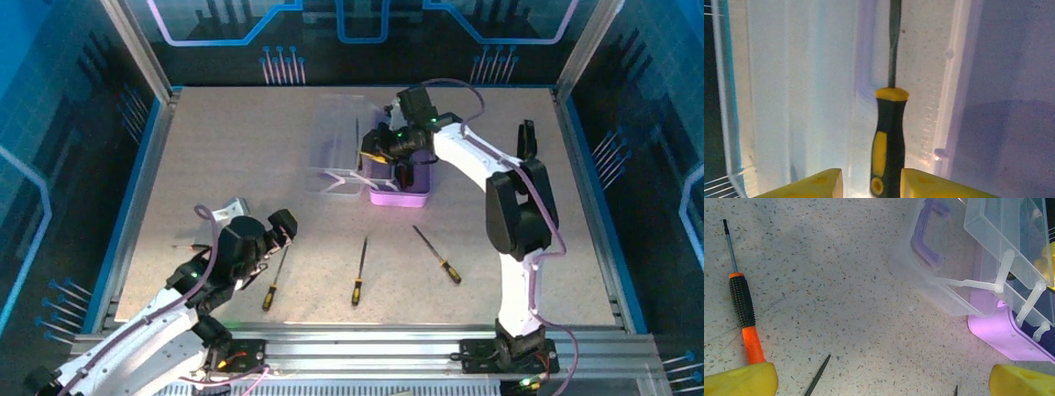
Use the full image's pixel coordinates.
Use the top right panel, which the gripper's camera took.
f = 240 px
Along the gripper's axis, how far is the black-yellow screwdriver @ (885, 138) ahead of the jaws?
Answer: 2.6 centimetres.
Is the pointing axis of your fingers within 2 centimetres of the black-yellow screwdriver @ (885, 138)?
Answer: Yes.
